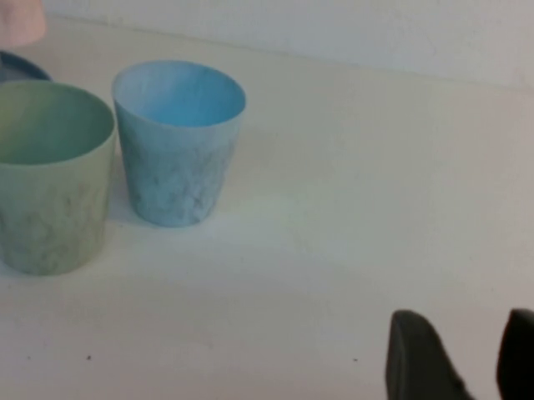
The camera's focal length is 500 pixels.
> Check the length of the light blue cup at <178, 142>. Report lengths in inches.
4.3 inches
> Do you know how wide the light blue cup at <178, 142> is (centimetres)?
7.3 centimetres
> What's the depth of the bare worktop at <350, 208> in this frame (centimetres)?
39.7 centimetres
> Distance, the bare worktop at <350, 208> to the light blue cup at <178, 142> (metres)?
0.163 metres
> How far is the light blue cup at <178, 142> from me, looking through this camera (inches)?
11.4 inches
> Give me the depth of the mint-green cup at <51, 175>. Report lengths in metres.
0.242 metres
